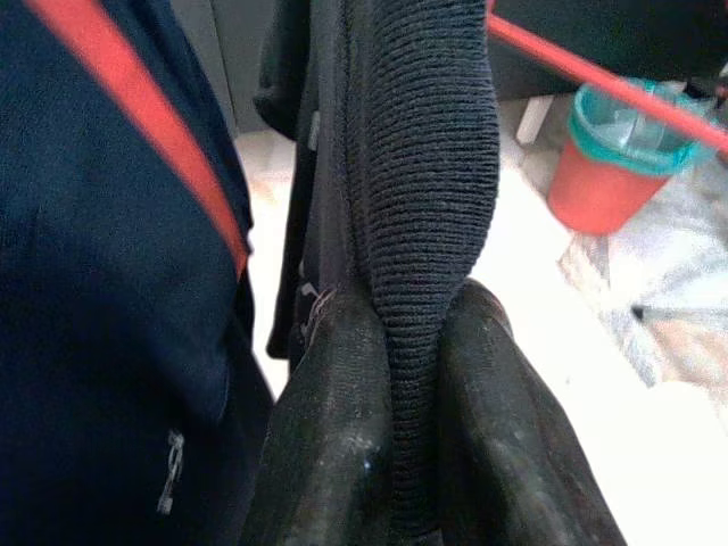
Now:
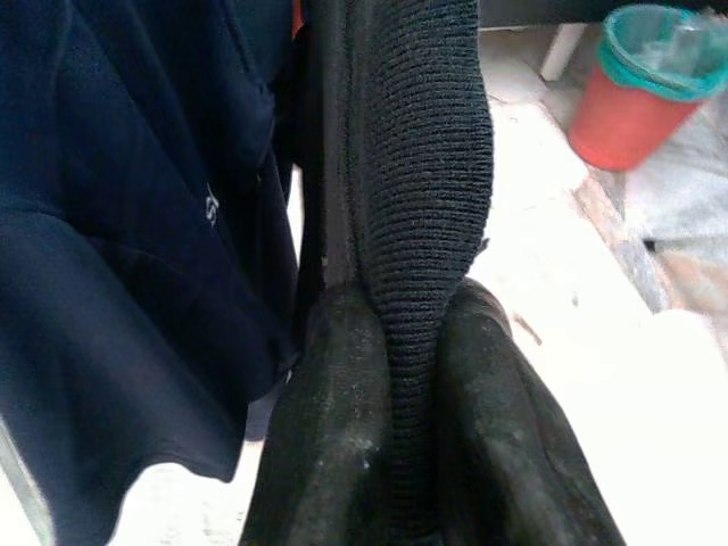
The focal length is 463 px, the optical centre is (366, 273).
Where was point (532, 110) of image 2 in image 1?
[511, 174]
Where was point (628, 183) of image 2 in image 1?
[610, 247]
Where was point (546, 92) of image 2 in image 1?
[523, 157]
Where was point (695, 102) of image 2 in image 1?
[666, 177]
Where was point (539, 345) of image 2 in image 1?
hidden
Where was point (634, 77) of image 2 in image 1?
[604, 152]
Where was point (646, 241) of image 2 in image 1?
[634, 309]
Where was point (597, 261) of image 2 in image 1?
[586, 333]
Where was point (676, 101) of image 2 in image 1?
[647, 176]
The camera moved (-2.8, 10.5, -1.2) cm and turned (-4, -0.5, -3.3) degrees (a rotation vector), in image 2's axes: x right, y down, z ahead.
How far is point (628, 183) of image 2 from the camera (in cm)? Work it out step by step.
Same point in image 1: (610, 247)
Lens distortion: small
Without the rotation = (610, 247) rotated by (4, 0.5, 3.3) degrees = (619, 229)
Parallax in y = 229 − 183 = 46 px
Pixels from centre = 229 − 273 = -44 px
Depth = (focal length × move down − pixels from centre × move ahead) / parallax = (463 × 10.5 − (-44) × (-1.2)) / 46 = (4861.5 − 52.8) / 46 = 4808.7 / 46 = 104.5 cm
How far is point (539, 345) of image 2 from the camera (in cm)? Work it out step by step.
Same point in image 1: hidden, so can't triangulate
Depth ≈ 82.0 cm
